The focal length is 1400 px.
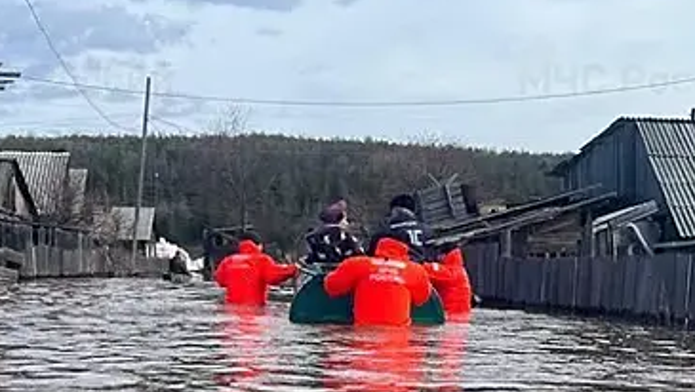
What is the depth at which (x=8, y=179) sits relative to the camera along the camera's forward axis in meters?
55.5

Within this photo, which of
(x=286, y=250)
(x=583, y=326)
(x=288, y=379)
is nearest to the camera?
(x=288, y=379)

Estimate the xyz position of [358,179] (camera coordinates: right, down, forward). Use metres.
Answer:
(0.64, -0.91, 78.40)

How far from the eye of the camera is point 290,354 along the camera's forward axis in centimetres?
1096

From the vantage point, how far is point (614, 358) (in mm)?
12099

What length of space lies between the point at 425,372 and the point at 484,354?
7.28 ft

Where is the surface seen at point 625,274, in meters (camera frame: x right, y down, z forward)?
(4.43, 1.26, 22.40)

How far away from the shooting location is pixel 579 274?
25.0 meters

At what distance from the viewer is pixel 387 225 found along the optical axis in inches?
702

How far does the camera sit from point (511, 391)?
27.9 feet

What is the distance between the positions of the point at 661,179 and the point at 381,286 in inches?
652

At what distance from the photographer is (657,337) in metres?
16.4

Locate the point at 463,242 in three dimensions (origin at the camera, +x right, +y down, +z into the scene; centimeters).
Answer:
(300, 121, 3617)

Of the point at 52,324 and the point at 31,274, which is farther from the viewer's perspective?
the point at 31,274

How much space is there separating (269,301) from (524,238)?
12428 millimetres

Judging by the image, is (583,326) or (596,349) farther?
(583,326)

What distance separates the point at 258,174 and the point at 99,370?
70.3 metres

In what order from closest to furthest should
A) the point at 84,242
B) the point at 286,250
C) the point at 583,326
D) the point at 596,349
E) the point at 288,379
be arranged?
the point at 288,379
the point at 596,349
the point at 583,326
the point at 84,242
the point at 286,250

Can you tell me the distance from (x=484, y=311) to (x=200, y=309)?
5.61 meters

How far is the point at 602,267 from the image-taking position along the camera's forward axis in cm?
2368

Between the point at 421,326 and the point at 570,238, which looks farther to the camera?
the point at 570,238

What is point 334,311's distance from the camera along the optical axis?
15.6 m

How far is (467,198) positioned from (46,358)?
31302 mm
